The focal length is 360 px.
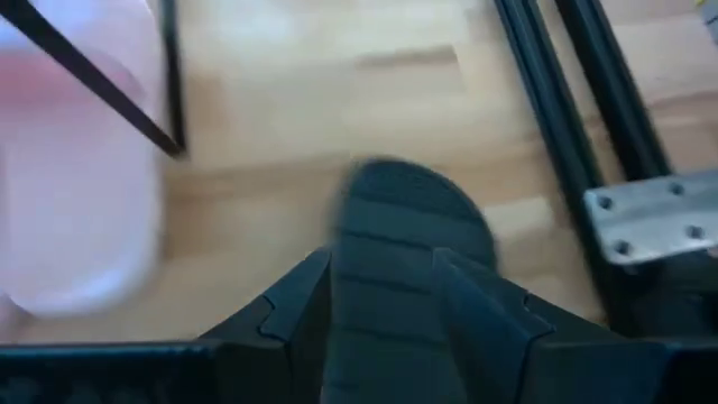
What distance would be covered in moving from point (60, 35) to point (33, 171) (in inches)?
5.96

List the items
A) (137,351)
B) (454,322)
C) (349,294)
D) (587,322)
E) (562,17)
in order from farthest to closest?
(562,17)
(349,294)
(454,322)
(587,322)
(137,351)

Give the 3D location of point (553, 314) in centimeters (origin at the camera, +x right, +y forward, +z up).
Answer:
(3.6, 6.7, -2.1)

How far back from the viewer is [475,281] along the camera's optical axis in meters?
0.08

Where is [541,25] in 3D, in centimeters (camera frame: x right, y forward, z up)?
(15.3, 30.1, 14.9)

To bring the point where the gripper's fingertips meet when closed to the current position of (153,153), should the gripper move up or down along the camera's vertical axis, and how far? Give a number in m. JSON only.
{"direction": "up", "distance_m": 0.055}

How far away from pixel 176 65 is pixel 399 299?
251 mm

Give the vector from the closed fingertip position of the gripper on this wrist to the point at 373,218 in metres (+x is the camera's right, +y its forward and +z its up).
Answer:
(0.000, 0.141, 0.008)

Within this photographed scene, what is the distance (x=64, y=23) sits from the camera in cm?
26.5

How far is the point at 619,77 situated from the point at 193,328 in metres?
0.39

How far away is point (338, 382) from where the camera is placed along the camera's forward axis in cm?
21.8

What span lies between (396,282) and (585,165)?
17.5 centimetres

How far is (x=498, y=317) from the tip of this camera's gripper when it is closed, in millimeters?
43

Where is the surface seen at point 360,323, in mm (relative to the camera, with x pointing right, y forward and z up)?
(2, 230, -76)

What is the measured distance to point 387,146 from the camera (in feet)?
0.94

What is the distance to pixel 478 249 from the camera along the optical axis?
250mm

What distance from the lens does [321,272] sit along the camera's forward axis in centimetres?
8.5

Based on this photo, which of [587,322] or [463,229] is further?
[463,229]

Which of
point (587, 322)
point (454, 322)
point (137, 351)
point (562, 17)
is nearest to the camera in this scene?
point (137, 351)

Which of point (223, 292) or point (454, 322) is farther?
point (223, 292)

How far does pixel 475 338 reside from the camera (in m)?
0.08

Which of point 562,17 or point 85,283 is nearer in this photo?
point 85,283

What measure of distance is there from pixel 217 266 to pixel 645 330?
27.8 cm

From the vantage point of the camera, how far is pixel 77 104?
26.1 centimetres

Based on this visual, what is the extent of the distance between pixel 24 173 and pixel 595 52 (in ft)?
1.46

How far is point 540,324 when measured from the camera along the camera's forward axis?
63 mm

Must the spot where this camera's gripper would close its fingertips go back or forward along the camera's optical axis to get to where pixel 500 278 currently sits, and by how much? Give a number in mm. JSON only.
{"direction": "back", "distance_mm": 26}
